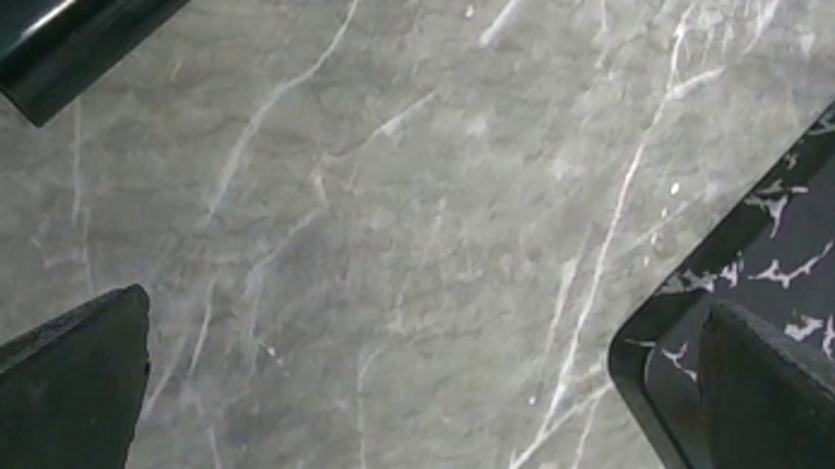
**Question:** To withdraw sideways from the black microphone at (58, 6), should the gripper move to the left or to the right?
**Answer:** right

**Question:** Is a 5 centimetres forward movement of the gripper going to undershoot the black microphone with the fingertips?
**Answer:** yes

